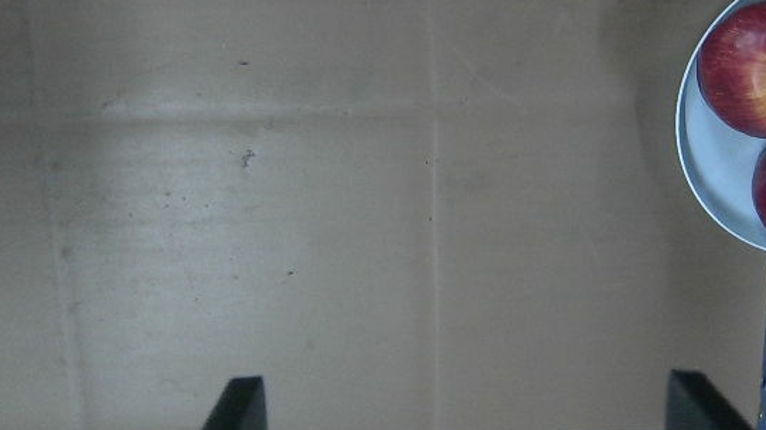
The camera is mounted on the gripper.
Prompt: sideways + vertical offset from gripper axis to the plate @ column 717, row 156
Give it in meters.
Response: right: 0.179, up: 0.032

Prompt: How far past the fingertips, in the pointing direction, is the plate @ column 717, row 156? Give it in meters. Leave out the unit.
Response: 0.258

